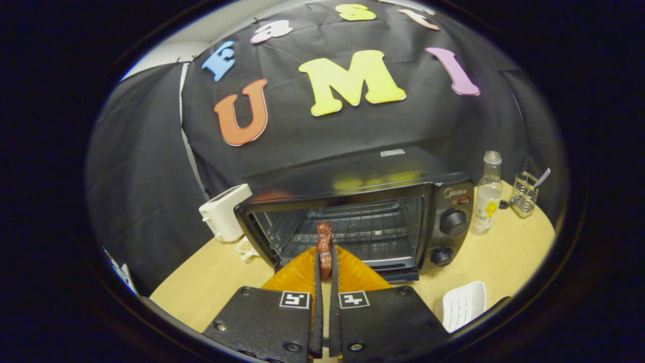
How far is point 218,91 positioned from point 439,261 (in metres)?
1.084

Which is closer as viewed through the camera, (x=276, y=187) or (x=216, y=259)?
(x=276, y=187)

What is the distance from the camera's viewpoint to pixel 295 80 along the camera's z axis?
1.714 ft

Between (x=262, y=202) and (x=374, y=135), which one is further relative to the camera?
(x=374, y=135)

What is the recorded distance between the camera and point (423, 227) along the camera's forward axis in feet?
0.570

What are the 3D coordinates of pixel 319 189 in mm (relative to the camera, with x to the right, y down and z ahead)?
(-7, 8, 228)

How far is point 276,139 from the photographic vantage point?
2.060 ft

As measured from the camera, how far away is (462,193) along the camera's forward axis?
0.135m

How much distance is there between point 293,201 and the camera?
0.698ft

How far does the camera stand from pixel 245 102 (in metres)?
0.584

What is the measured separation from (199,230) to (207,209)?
0.426 metres

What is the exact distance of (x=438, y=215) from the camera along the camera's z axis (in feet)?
0.499

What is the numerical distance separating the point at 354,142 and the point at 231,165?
595mm

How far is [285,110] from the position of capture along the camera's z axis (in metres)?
0.576

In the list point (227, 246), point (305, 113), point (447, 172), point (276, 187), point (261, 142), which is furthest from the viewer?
point (261, 142)

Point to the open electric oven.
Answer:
(352, 222)

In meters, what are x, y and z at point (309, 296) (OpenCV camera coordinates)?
(-0.008, 0.065, 0.065)

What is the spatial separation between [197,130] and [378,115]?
0.951 m
